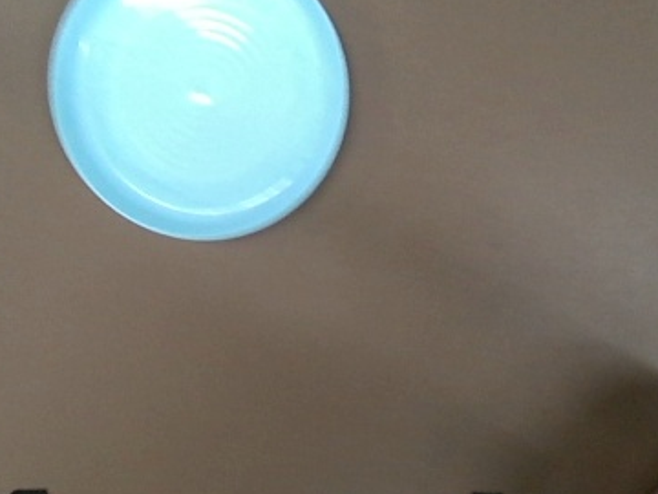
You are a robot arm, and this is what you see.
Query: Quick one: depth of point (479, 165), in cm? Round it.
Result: 48 cm.
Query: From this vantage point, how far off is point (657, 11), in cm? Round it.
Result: 46 cm.
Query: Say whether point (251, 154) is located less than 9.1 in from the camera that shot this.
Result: No.
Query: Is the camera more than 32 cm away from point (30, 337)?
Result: Yes.
